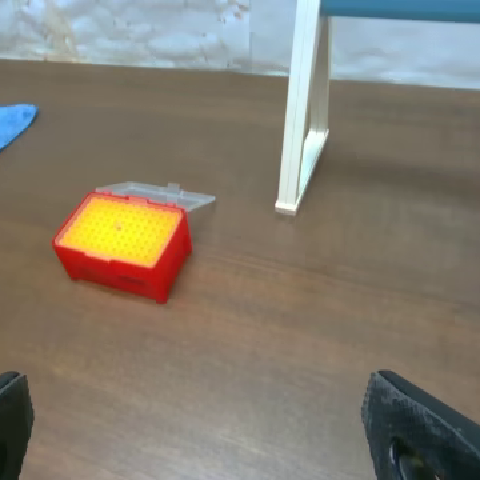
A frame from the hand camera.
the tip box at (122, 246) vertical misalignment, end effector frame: 5.3 inches down
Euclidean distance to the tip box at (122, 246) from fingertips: 13.8 inches
